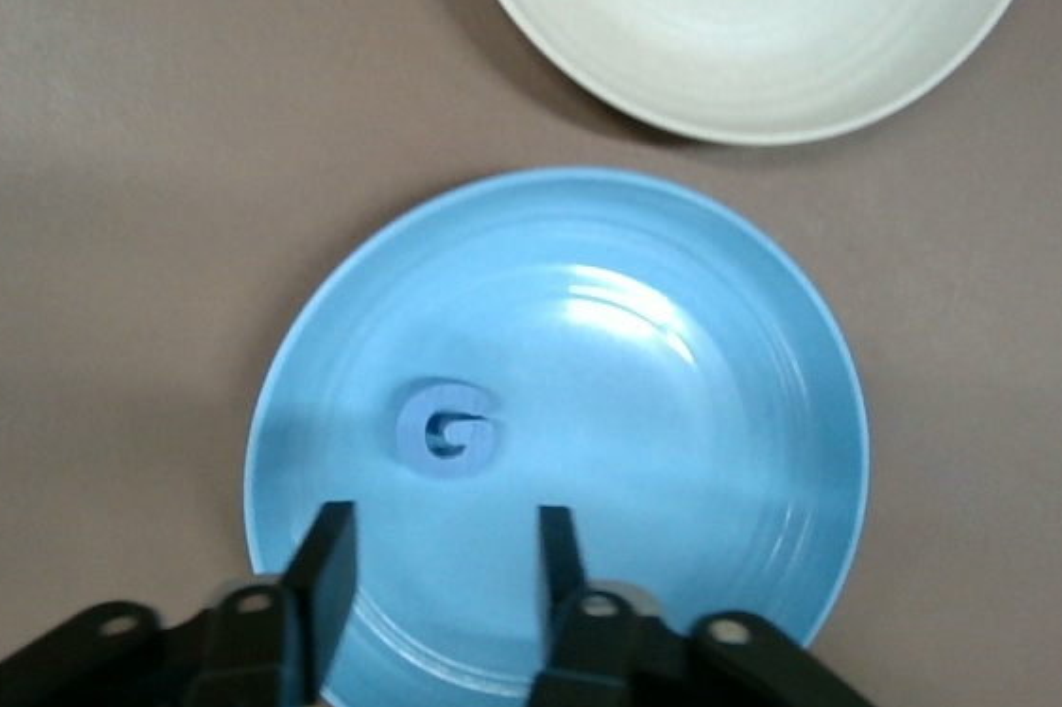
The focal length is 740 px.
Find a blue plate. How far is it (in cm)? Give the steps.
Location: (584, 339)
Edge pixels: (247, 532), (846, 350)
Size in the image = sqrt((846 - 247)**2 + (532 - 350)**2) = 626 px
Real size ~ 19.0 cm
Depth = focal length * real size / size in the image = 740 * 19.0 / 626 = 22.5 cm
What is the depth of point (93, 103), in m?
0.222
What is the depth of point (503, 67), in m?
0.236
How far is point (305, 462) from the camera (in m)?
0.226
